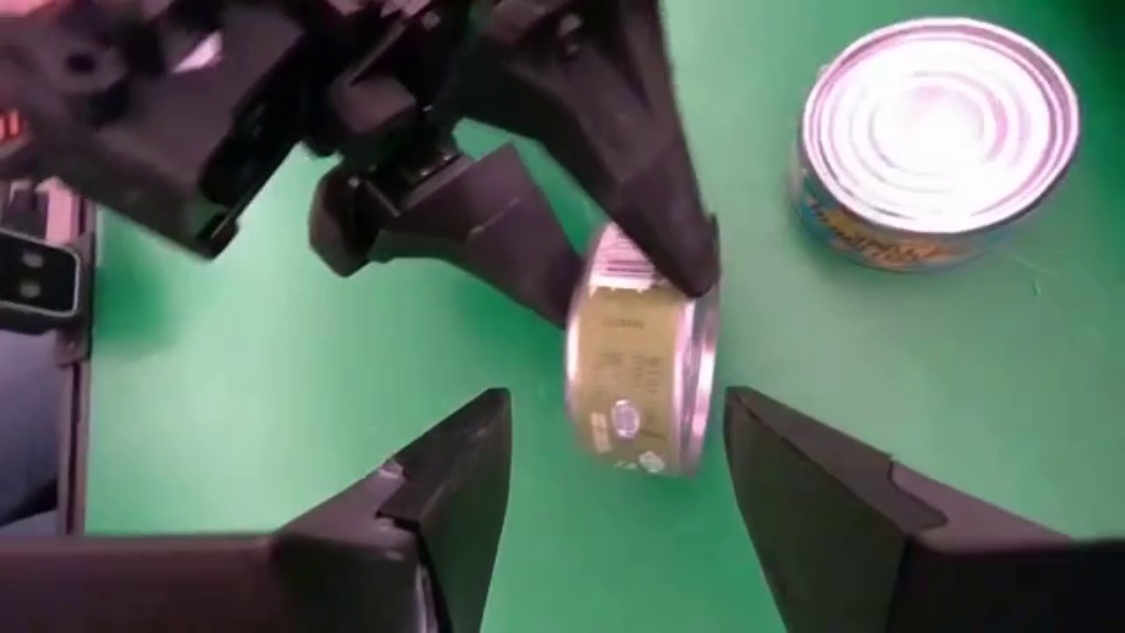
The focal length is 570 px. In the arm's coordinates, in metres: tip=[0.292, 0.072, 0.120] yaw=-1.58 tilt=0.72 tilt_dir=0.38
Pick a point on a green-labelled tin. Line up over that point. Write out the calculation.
Green-labelled tin: pixel (642, 361)
Spot straight below the gripper: (656, 434)
Error right in the picture ≈ -0.001 m
Error up in the picture ≈ 0.018 m
Picture right, in the arm's axes = (cos(yaw), sin(yaw)) = (cos(-1.58), sin(-1.58)) = (-0.009, -1.000)
Picture up, in the arm's axes = (-sin(yaw), cos(yaw)) = (1.000, -0.009)
Move = error right · picture right + error up · picture up = -0.001 · (-0.009, -1.000) + 0.018 · (1.000, -0.009) = (0.018, 0.001) m
New position = tip + move = (0.292, 0.072) + (0.018, 0.001) = (0.310, 0.073) m
Length of the move = √(0.018² + 0.001²) = 0.018 m
Lined up already (within 0.02 m)? 0.018 < 0.02, so yes
